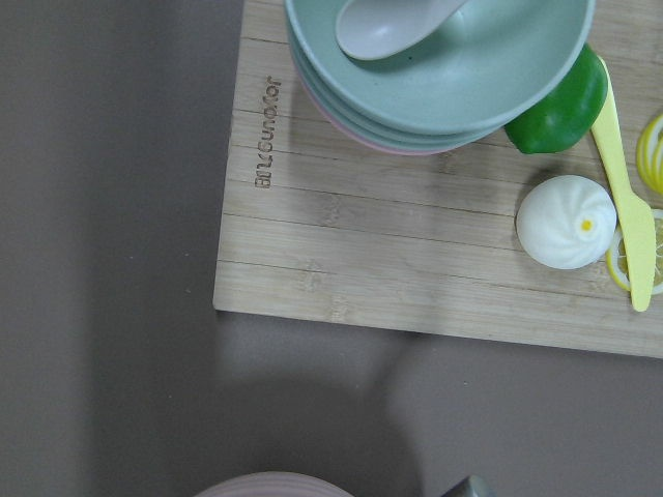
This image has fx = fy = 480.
Q1. Depth of the spot at pixel 435,334 from the viewer in mm? Roughly is fine.
A1. 343 millimetres

Q2. How much distance separates the camera from the spot at pixel 149,382 in mm? Roughly is fine.
A2. 339 millimetres

Q3. Work out how far the spot at pixel 514,157 is from the camera's viewpoint. In mm, please. Roughly is fine.
A3. 318 millimetres

Q4. Distance of the spot at pixel 247,261 from the lens in mm? Roughly is fine.
A4. 317 millimetres

Q5. Depth estimate for the spot at pixel 559,442, please. In mm, please. Roughly is fine.
A5. 355 millimetres

Q6. Estimate the distance between the camera and the spot at pixel 24,66. In mm, please. Roughly is fine.
A6. 315 millimetres

Q7. depth of the spot at pixel 291,461
In mm, please. Roughly is fine.
A7. 348 millimetres

